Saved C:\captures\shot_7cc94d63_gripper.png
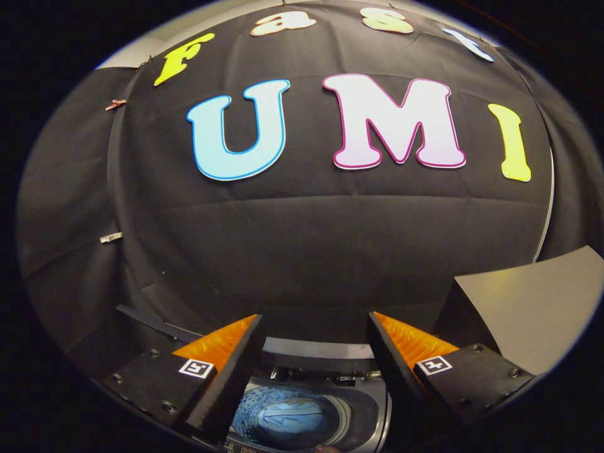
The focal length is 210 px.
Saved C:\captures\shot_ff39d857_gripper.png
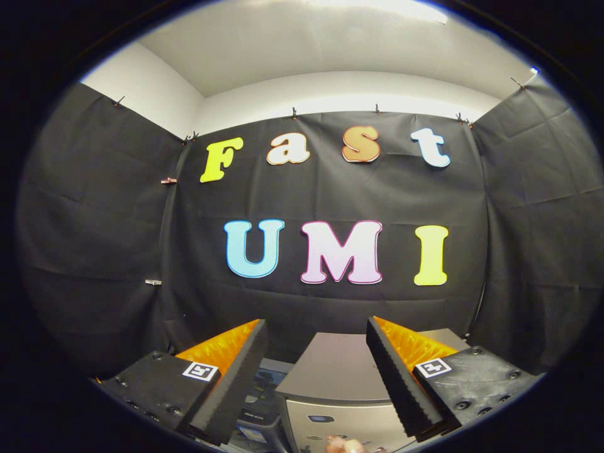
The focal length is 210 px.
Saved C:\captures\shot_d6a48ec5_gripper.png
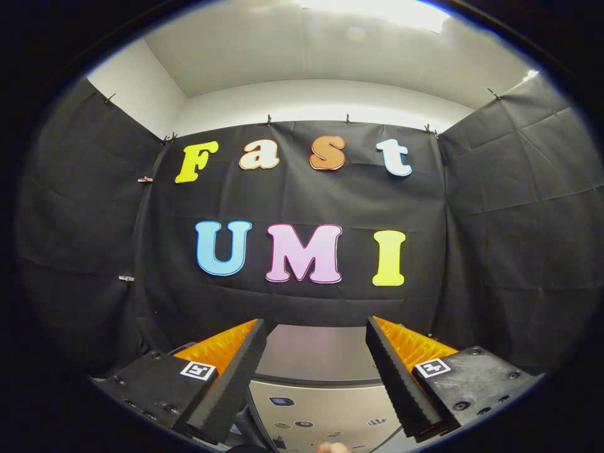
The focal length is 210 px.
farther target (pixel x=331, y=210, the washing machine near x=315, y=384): pixel x=331, y=210
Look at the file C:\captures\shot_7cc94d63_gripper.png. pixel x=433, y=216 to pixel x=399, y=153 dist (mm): 200
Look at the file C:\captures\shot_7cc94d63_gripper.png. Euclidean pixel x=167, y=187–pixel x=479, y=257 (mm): 1023
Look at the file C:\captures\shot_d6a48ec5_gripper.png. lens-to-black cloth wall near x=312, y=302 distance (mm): 873
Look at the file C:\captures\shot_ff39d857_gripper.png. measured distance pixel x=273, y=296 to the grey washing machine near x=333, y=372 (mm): 627
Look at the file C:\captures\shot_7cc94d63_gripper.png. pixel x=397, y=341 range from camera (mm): 94
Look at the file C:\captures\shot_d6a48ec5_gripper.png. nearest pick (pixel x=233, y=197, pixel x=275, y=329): pixel x=275, y=329
